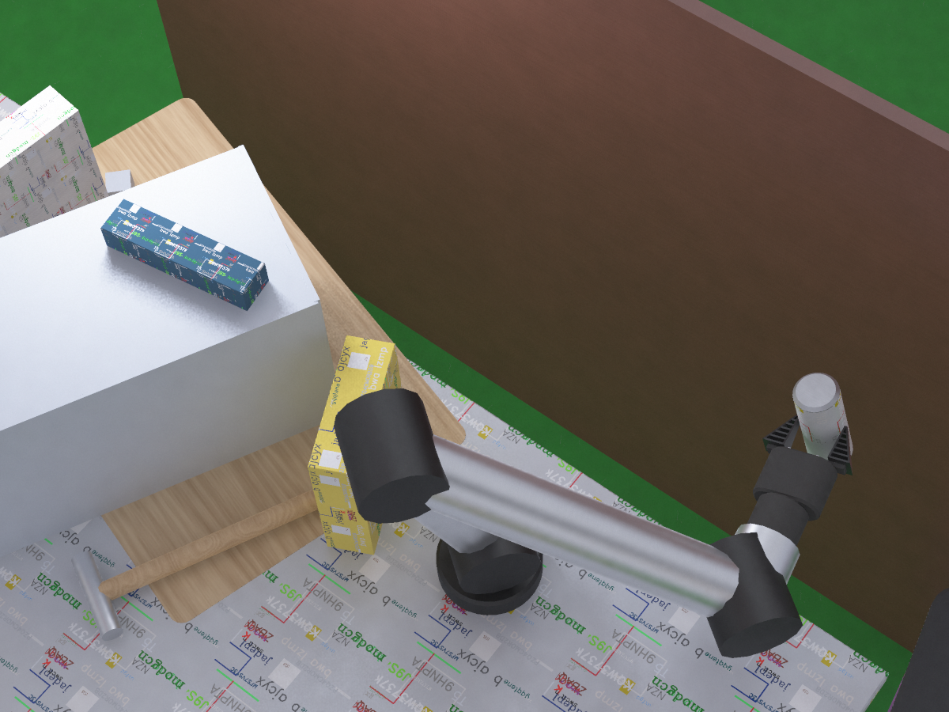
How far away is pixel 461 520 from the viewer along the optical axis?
6.303 ft

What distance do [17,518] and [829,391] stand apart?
958 mm

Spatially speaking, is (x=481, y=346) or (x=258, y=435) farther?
(x=481, y=346)

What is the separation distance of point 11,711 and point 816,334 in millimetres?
1103

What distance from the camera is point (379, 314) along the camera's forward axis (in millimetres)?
3250

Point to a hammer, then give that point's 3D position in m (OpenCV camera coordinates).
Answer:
(175,561), at (-0.356, 0.244, 2.197)

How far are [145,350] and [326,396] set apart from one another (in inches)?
10.94

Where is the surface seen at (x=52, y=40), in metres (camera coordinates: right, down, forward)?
(-0.823, -0.615, 3.600)

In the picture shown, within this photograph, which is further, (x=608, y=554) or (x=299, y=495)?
(x=299, y=495)

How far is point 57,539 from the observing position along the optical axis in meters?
2.245

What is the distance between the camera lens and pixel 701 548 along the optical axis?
6.532 feet

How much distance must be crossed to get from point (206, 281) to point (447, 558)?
0.432 metres

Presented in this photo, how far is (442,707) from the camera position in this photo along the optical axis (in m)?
2.118

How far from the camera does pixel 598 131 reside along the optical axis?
237.0 centimetres

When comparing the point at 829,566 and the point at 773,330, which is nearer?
the point at 773,330

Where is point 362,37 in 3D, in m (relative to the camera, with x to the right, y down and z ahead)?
(-0.157, -0.446, 2.585)

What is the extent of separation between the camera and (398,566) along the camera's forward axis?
2210 mm

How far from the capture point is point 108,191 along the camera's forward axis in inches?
97.14
